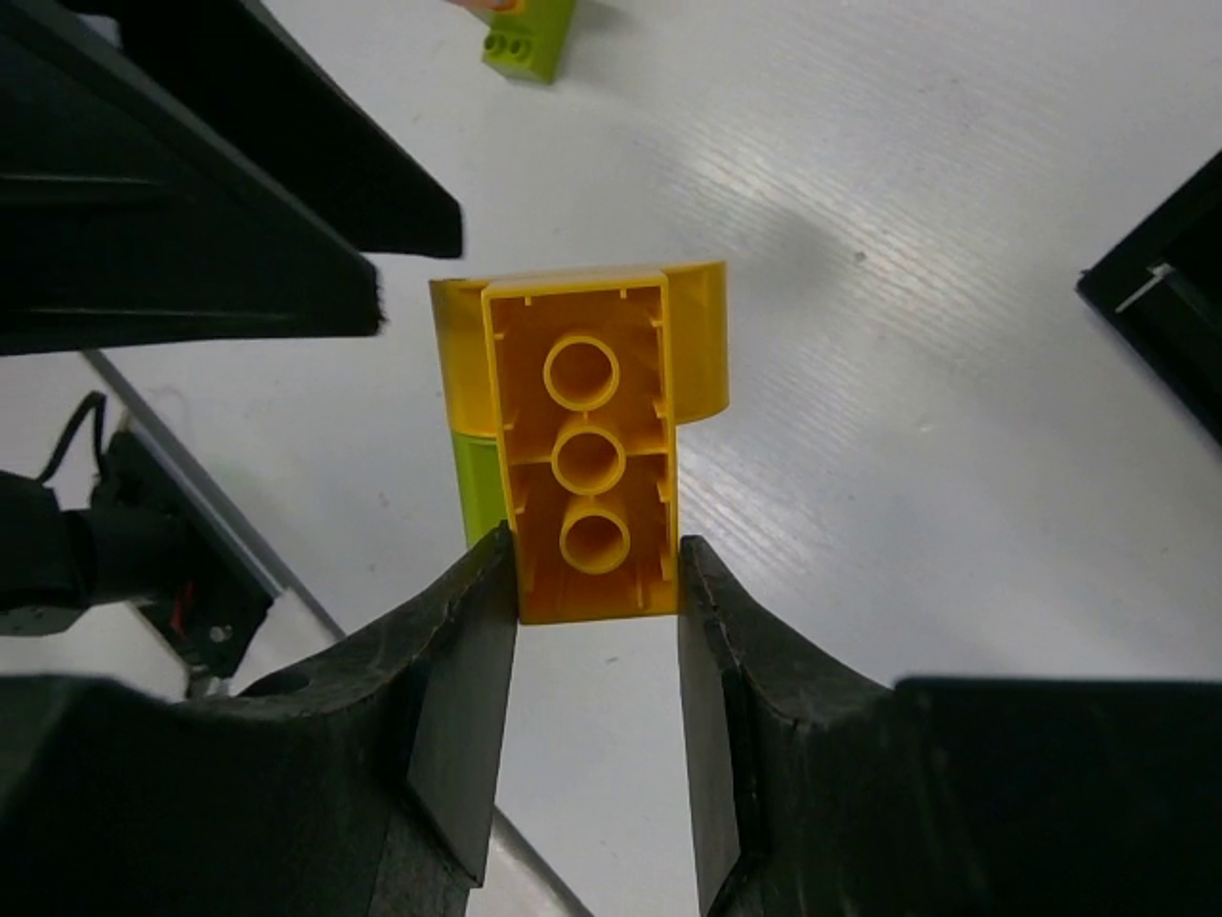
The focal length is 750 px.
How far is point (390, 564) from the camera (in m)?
0.422
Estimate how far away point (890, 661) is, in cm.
29.3
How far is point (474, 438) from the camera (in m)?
0.156
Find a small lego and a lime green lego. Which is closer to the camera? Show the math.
Small lego: pixel (575, 373), depth ≈ 13.6 cm
Lime green lego: pixel (524, 42), depth ≈ 34.5 cm
Compare the depths: 13.6 < 34.5
Closer to the camera: small lego
